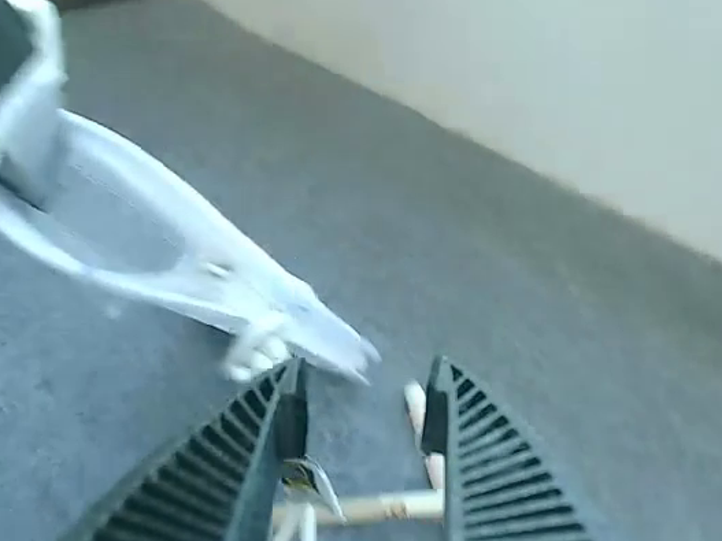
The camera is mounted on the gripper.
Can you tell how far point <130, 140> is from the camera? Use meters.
Estimated at 0.504 meters.
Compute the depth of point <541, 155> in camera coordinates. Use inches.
Close to 20.3 inches.
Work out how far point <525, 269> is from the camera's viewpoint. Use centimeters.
Close to 44.5 centimeters.
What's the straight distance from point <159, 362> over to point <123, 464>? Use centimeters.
Best guess: 6.3 centimeters.
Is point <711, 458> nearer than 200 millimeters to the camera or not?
no
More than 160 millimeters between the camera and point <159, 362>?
yes
